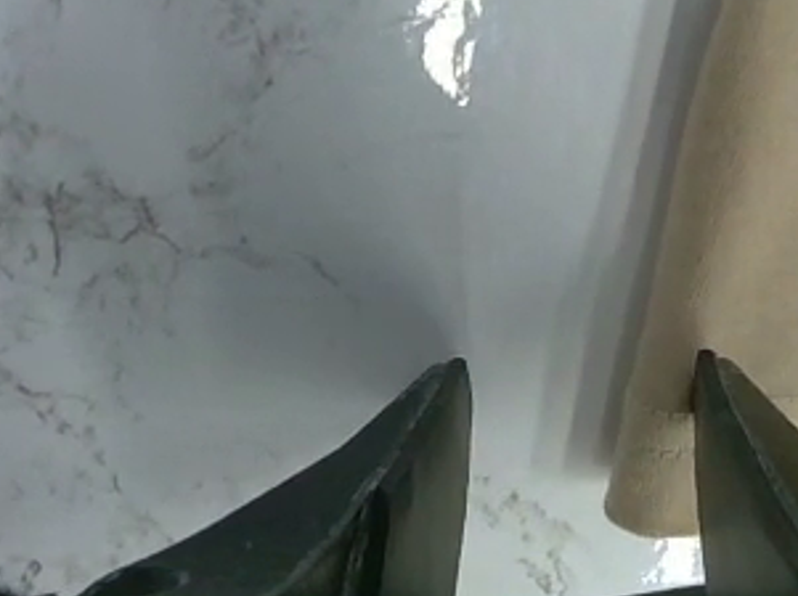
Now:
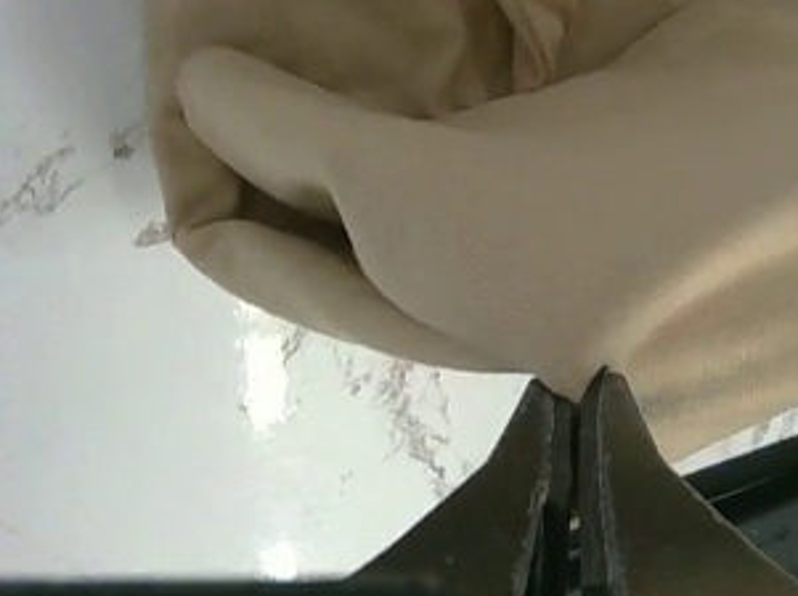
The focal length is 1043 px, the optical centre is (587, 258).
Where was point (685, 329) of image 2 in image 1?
out of view
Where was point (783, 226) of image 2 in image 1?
out of view
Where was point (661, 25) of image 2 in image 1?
out of view
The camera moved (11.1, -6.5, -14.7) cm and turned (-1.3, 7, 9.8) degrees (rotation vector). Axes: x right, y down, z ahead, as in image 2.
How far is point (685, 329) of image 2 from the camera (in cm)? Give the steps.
In image 1: out of view, so can't triangulate
Depth by eye ~ 16.2 cm
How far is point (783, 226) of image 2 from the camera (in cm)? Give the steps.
In image 1: out of view, so can't triangulate
Depth by eye ~ 17.2 cm
